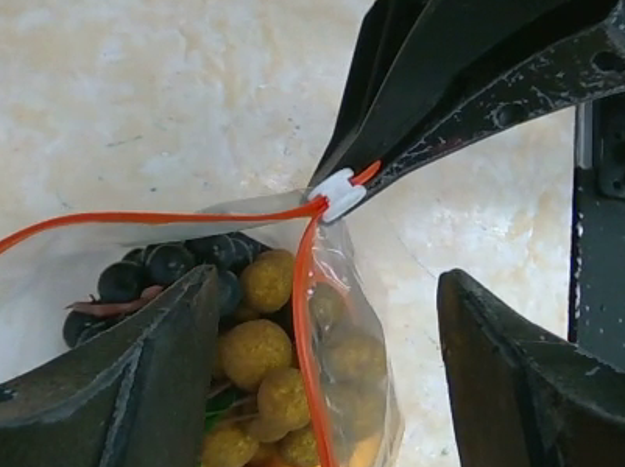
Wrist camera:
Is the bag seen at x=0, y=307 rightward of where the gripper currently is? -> No.
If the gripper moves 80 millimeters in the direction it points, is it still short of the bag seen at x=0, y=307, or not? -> Yes.
